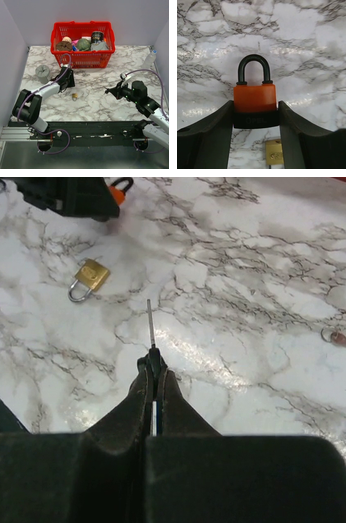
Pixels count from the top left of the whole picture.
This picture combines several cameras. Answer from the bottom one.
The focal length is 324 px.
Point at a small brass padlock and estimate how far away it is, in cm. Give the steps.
Position in the image: (89, 276)
Edge pixels: (73, 301), (100, 264)
Span in the image = √((100 − 73)² + (301 − 264)²) = 46 px
Actual span ≈ 5.8 cm
Depth = focal length × actual span / span in the image = 324 × 5.8 / 46 = 40.9 cm
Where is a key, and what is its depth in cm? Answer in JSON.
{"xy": [342, 340], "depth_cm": 30.9}
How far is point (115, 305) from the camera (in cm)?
39.0
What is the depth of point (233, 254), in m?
0.370
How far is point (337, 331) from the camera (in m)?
0.313
